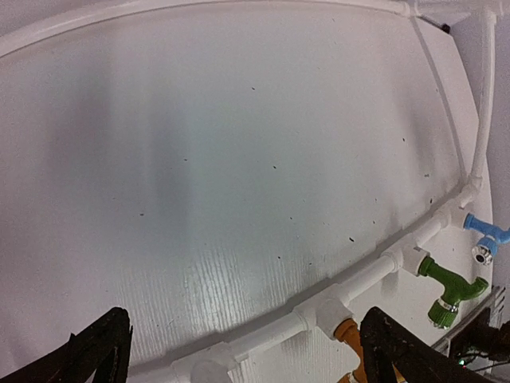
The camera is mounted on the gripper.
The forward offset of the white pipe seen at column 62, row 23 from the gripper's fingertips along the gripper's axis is 24.6 centimeters.
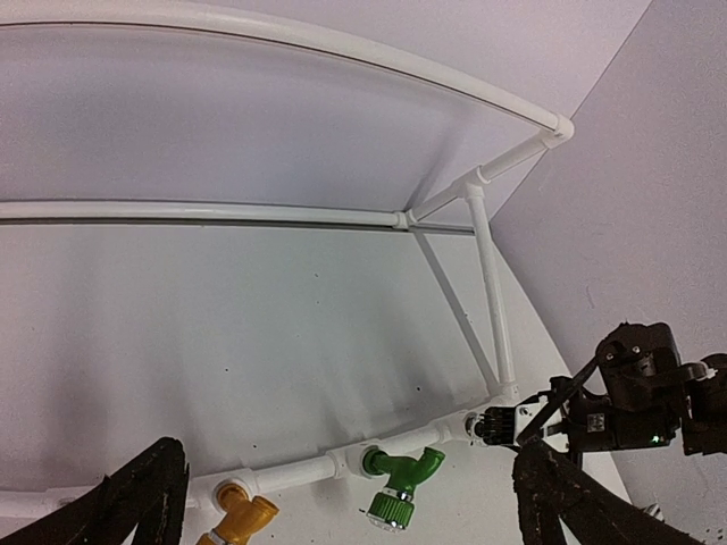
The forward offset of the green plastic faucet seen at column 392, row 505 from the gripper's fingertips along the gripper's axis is 11.0 centimeters.
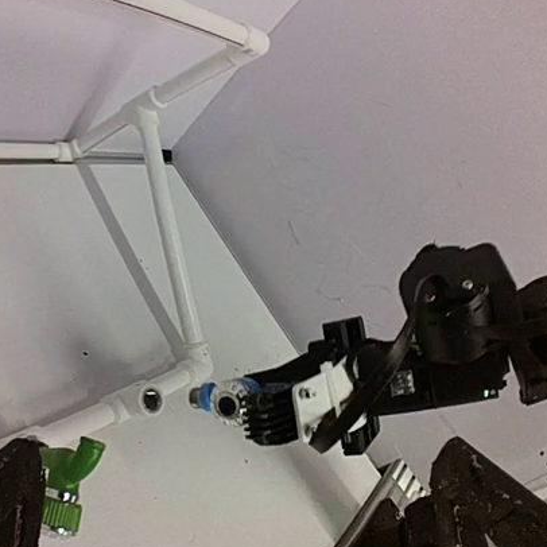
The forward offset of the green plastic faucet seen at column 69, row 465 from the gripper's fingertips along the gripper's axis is 12.8 centimeters.
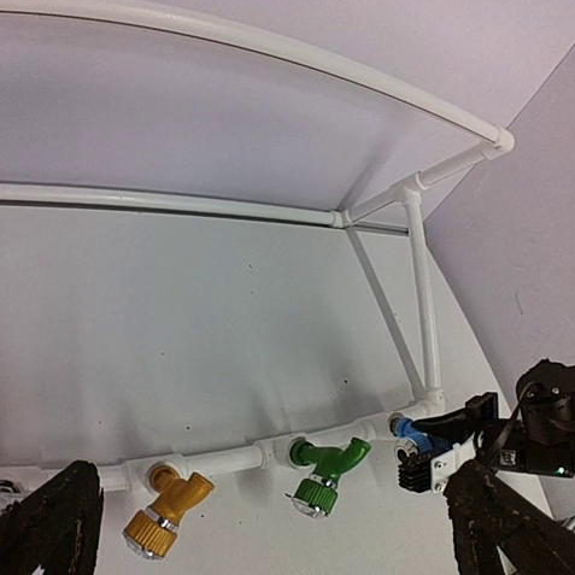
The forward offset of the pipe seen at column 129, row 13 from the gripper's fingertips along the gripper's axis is 24.3 centimeters.
